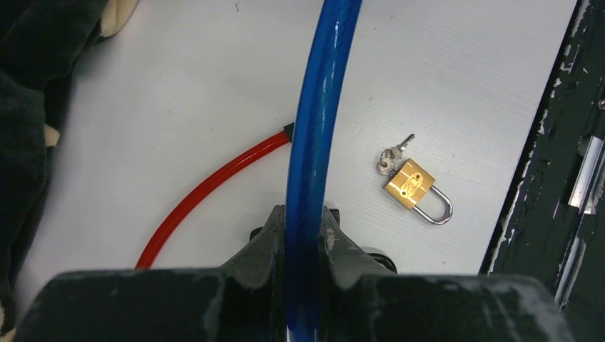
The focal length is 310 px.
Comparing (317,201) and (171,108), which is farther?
(171,108)

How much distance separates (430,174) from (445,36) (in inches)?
5.32

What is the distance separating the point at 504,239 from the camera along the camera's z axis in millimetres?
281

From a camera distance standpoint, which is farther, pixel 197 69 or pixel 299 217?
pixel 197 69

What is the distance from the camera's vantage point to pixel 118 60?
300 millimetres

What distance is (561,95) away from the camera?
0.951 feet

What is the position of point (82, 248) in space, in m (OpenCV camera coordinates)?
(-0.211, 0.072, 0.287)

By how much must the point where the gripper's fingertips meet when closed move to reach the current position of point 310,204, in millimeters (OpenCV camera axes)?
(3, -9, -61)

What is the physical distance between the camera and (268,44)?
29.9cm

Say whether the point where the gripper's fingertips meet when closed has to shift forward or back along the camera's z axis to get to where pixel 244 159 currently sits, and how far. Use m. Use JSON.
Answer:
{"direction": "forward", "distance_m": 0.134}

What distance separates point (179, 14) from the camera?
0.992ft

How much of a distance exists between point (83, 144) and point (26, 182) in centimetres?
6.6

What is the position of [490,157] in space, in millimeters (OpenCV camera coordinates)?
(172, -13, 288)

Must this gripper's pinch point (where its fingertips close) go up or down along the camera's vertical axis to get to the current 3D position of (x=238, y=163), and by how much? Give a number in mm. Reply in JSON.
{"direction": "up", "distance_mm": 26}

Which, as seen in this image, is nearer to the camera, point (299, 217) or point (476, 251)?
point (299, 217)

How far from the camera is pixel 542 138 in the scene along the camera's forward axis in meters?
0.287

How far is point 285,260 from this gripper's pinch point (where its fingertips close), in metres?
0.049

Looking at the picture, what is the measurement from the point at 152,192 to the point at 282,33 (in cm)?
19.6

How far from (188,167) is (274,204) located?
0.291ft

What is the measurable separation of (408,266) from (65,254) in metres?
0.319

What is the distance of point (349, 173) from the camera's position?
0.288 metres

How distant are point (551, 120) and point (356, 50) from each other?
7.70 inches

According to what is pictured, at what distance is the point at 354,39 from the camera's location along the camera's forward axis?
0.298 metres

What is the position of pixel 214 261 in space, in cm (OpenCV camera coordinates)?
(-8.6, 8.2, 28.4)

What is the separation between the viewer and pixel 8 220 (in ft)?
0.787
